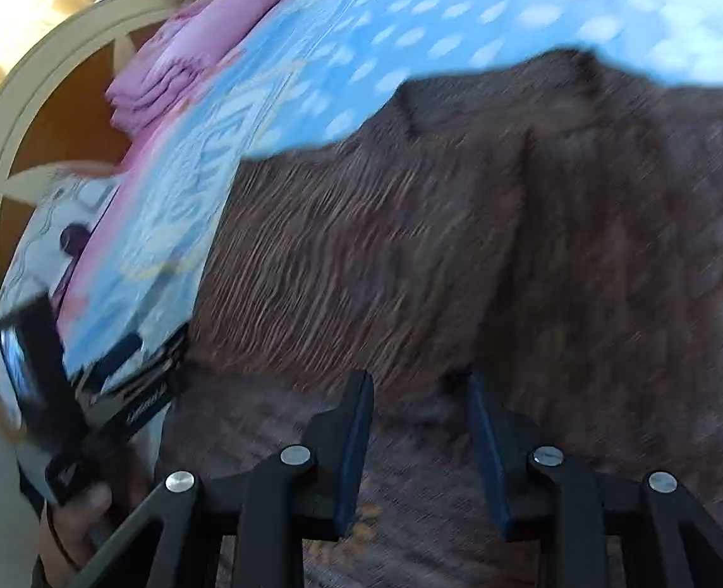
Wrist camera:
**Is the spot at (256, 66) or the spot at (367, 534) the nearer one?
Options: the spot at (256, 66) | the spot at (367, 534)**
the spot at (367, 534)

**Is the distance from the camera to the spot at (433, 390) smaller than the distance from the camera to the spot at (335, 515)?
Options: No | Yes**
No

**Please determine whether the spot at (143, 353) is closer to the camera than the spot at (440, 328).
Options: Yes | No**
No

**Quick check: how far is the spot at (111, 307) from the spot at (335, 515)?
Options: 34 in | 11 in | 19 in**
19 in

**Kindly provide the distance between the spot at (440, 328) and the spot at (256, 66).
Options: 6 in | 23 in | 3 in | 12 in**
23 in

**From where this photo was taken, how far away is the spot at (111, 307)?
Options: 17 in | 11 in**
17 in

